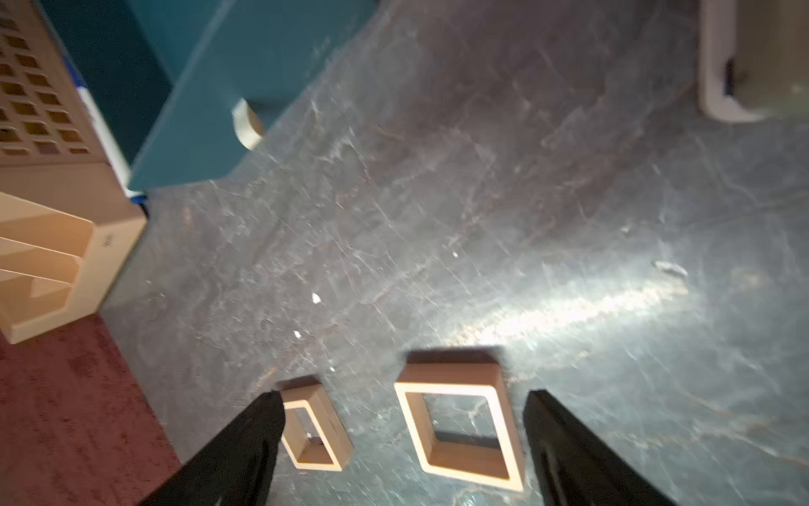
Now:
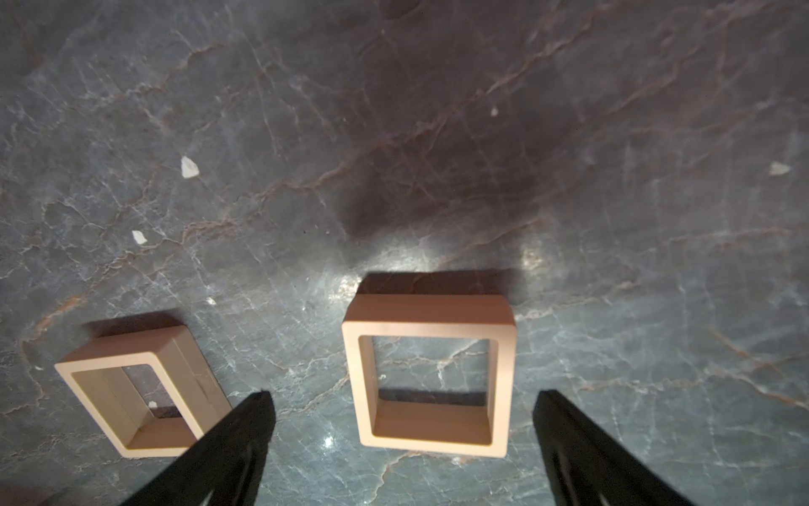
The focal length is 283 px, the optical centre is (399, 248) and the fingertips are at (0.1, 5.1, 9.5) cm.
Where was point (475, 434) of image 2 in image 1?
[498, 469]
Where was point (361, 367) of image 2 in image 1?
[411, 413]
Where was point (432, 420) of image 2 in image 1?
[471, 457]
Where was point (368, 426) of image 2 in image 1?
[423, 456]
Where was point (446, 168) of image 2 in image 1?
[438, 286]
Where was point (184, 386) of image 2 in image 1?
[323, 423]
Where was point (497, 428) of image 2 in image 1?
[508, 464]
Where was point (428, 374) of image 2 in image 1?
[465, 421]
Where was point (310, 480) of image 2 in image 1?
[405, 504]
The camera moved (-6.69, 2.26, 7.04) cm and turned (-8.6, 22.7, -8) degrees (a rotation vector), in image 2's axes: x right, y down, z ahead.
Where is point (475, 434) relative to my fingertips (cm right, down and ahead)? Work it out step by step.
Match in image 1: (498, 469)
Lens distortion: small
Without the rotation = (498, 469) rotated by (8.6, -22.7, 8) degrees = (354, 404)
Parallax in x = 354 − 475 = -121 px
Pixels from centre = 354 − 399 = -45 px
Depth = (focal length × move right − pixels from centre × move ahead) / parallax = (283 × (-6.69) − (-45) × 7.04) / (-121) = (-1893.27 − (-316.8)) / (-121) = -1576.47 / (-121) = 13.0 cm
Right of the camera ≈ 3.5 cm
Down from the camera ≈ 8.0 cm
From the fingertips = (right, down, depth) − fingertips = (3.5, 8.0, 13.0) − (0.1, 5.1, 9.5) = (3.4, 2.9, 3.5) cm
Between the fingers? no
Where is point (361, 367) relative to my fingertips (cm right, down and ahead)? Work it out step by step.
Match in image 1: (411, 413)
Lens distortion: small
Without the rotation = (411, 413) rotated by (8.6, -22.7, 8) degrees = (277, 362)
Parallax in x = 277 − 361 = -84 px
Pixels from centre = 277 − 399 = -122 px
Depth = (focal length × move right − pixels from centre × move ahead) / parallax = (283 × (-6.69) − (-122) × 7.04) / (-84) = (-1893.27 − (-858.88)) / (-84) = -1034.39 / (-84) = 12.3 cm
Right of the camera ≈ -1.6 cm
Down from the camera ≈ 4.8 cm
From the fingertips = (right, down, depth) − fingertips = (-1.6, 4.8, 12.3) − (0.1, 5.1, 9.5) = (-1.7, -0.3, 2.8) cm
Between the fingers? no
